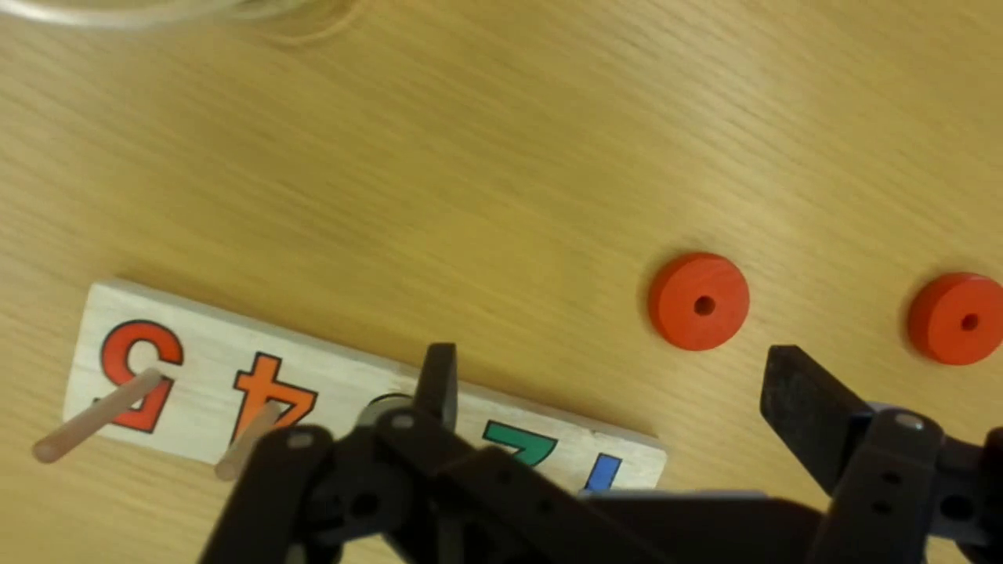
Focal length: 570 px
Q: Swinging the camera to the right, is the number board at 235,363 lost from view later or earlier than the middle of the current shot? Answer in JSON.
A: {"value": "earlier"}
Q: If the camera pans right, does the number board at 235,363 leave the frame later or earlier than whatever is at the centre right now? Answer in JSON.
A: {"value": "earlier"}
